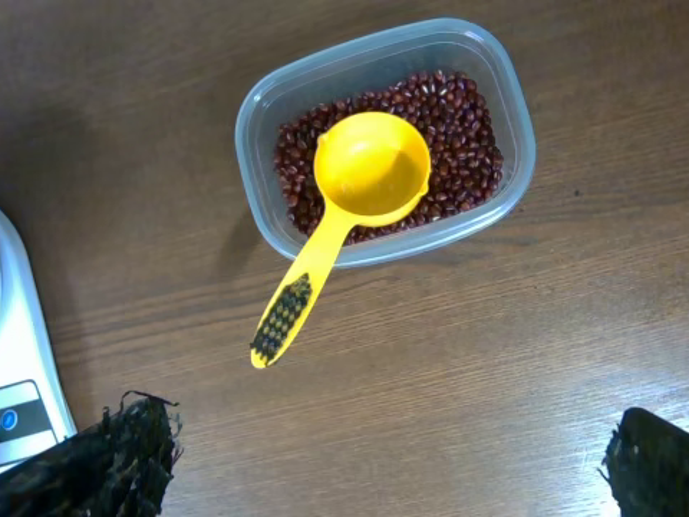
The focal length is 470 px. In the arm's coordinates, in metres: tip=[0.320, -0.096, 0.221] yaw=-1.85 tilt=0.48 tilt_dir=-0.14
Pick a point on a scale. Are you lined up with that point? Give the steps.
Scale: pixel (6, 417)
Going straight down, the gripper lands at: (422, 324)
Offset right in the picture ≈ -0.296 m
Offset up in the picture ≈ -0.068 m
Picture right, in the arm's axes = (cos(yaw), sin(yaw)) = (cos(-1.85), sin(-1.85)) = (-0.276, -0.961)
Picture up, in the arm's axes = (-sin(yaw), cos(yaw)) = (0.961, -0.276)
Move = offset right · picture right + offset up · picture up = -0.296 · (-0.276, -0.961) + (-0.068) · (0.961, -0.276) = (0.016, 0.303) m
Goal = tip + move = (0.320, -0.096) + (0.016, 0.303) = (0.336, 0.207) m
Length of the move = √(0.016² + 0.303²) = 0.303 m
Lined up (within 0.02 m)? 0.303 ≥ 0.02, so no
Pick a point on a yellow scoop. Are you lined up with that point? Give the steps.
Yellow scoop: pixel (373, 150)
Going straight down, the gripper lands at: (422, 324)
Offset right in the picture ≈ -0.026 m
Offset up in the picture ≈ 0.107 m
Picture right, in the arm's axes = (cos(yaw), sin(yaw)) = (cos(-1.85), sin(-1.85)) = (-0.276, -0.961)
Picture up, in the arm's axes = (-sin(yaw), cos(yaw)) = (0.961, -0.276)
Move = offset right · picture right + offset up · picture up = -0.026 · (-0.276, -0.961) + 0.107 · (0.961, -0.276) = (0.110, -0.005) m
Goal = tip + move = (0.320, -0.096) + (0.110, -0.005) = (0.430, -0.101) m
Length of the move = √(0.110² + (-0.005)²) = 0.110 m
Lined up (within 0.02 m)? 0.110 ≥ 0.02, so no
